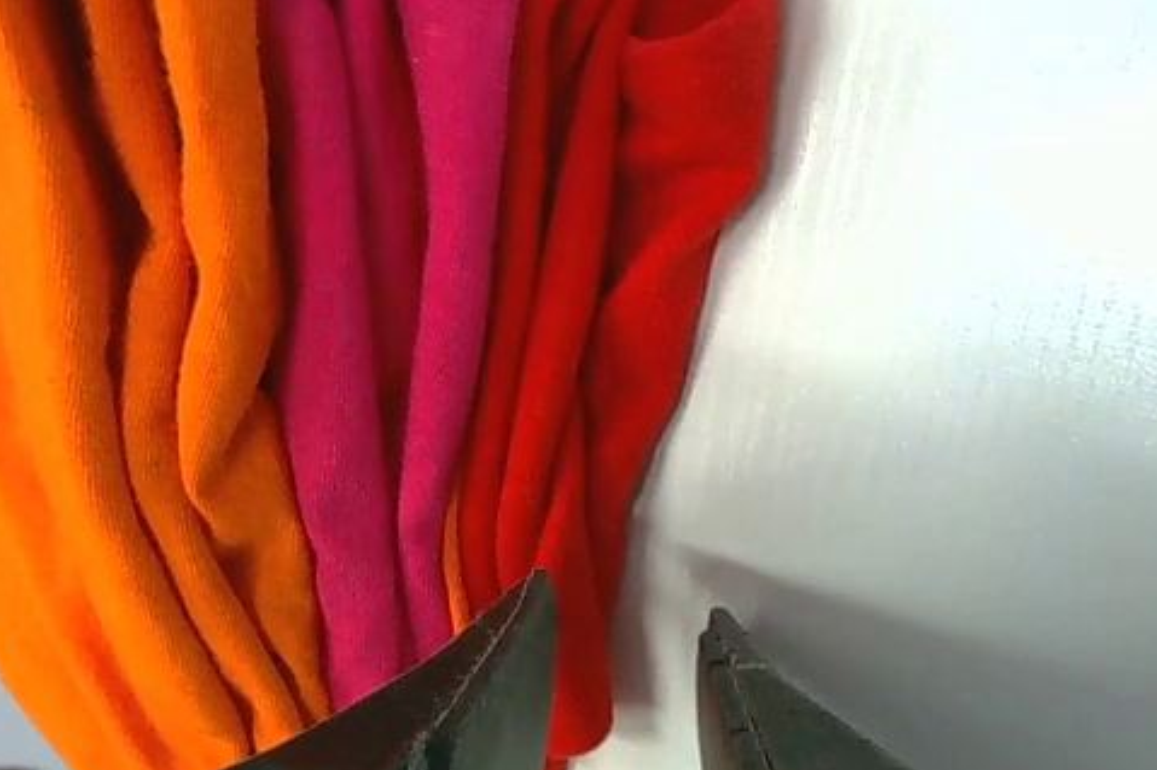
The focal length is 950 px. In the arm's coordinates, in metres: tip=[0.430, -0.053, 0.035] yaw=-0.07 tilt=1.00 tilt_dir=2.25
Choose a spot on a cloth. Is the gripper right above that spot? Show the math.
Cloth: at (76, 83)
Spot straight below the gripper: (692, 604)
Offset right in the picture ≈ -0.021 m
Offset up in the picture ≈ 0.075 m
Picture right, in the arm's axes = (cos(yaw), sin(yaw)) = (cos(-0.07), sin(-0.07)) = (0.998, -0.070)
Picture up, in the arm's axes = (-sin(yaw), cos(yaw)) = (0.070, 0.998)
Move = offset right · picture right + offset up · picture up = -0.021 · (0.998, -0.070) + 0.075 · (0.070, 0.998) = (-0.016, 0.076) m
Goal = tip + move = (0.430, -0.053) + (-0.016, 0.076) = (0.414, 0.023) m
Distance to move = √((-0.016)² + 0.076²) = 0.078 m
Lined up (within 0.02 m)? 0.078 ≥ 0.02, so no
